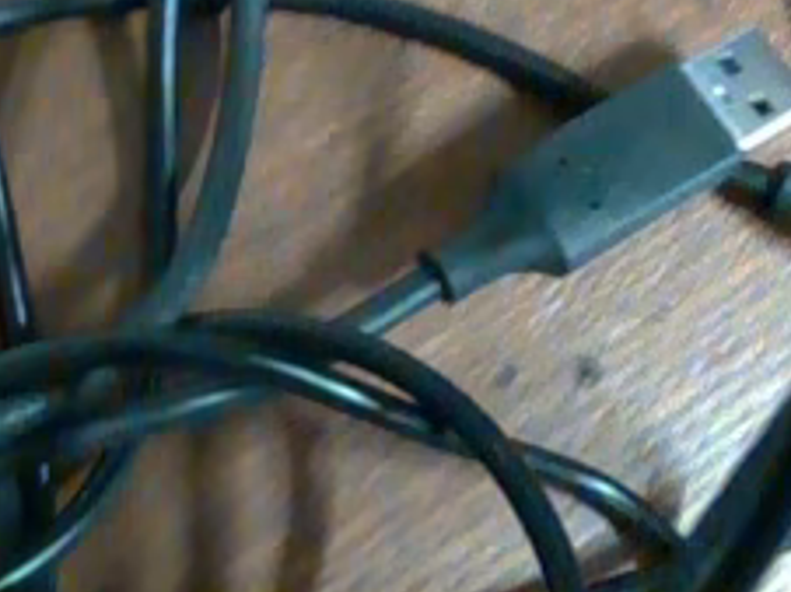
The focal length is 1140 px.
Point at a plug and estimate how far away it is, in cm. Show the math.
Pixel: (652, 145)
Endpoints: (581, 118), (645, 227)
Size in pixels = √((645 - 581)² + (227 - 118)²) = 126 px
Physical size ≈ 1.5 cm
Depth = focal length · physical size / size in pixels = 1140 · 1.5 / 126 = 13.6 cm
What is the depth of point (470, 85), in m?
0.135
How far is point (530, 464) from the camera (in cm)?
13.0
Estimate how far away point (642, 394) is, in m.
0.137
